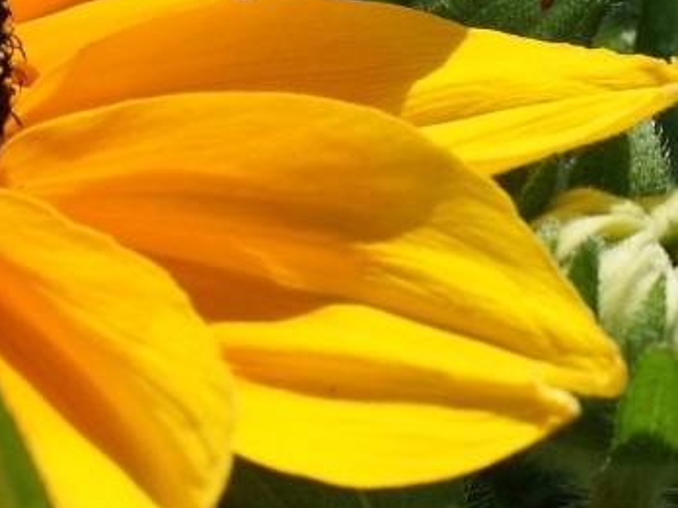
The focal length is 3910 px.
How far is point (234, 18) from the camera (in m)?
0.20
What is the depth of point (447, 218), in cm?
18.8
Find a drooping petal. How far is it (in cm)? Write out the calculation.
Pixel: (334, 275)
Opposite edges: (47, 123), (573, 409)
Size in the image = sqrt((573 - 47)^2 + (409 - 123)^2) = 599 px
Physical size: about 2.9 cm
Depth = focal length * physical size / size in the image = 3910 * 2.9 / 599 = 18.9 cm
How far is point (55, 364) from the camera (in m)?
0.19
